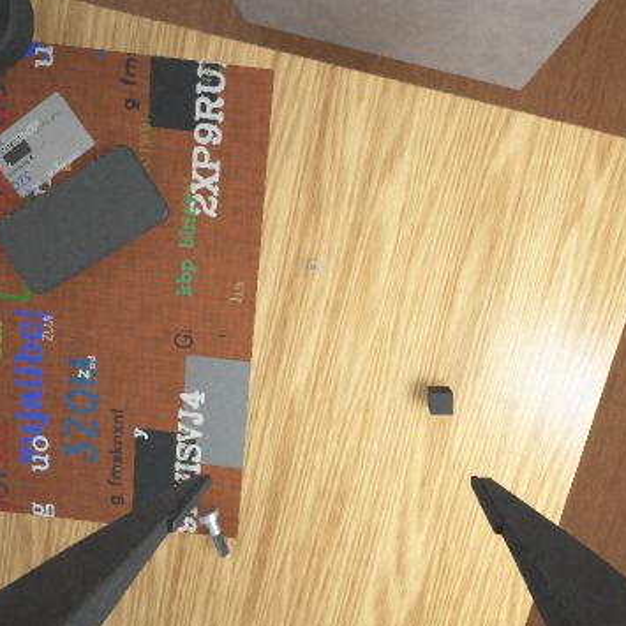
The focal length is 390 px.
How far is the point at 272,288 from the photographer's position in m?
0.375

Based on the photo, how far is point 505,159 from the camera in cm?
32.7

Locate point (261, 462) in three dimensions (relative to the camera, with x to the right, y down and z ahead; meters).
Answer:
(-0.047, 0.148, 0.401)

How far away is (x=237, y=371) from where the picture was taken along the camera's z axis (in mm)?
392

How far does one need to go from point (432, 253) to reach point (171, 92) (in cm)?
27.1

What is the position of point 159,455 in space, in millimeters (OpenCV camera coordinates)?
(-147, 141, 416)

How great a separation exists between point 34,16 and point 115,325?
274 millimetres

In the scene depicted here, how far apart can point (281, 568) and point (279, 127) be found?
0.431m

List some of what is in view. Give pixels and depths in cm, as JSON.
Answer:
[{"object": "phone", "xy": [81, 219], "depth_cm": 38.5}, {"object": "bolt", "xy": [214, 529], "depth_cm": 40.3}, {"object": "block", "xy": [439, 401], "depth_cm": 34.5}, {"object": "card", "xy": [39, 145], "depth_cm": 39.0}]

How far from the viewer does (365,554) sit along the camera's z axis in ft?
1.305

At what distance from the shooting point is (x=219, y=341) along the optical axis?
1.280 feet

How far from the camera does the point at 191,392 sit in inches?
15.81

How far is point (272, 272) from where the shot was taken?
373mm

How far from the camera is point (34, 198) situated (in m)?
0.398
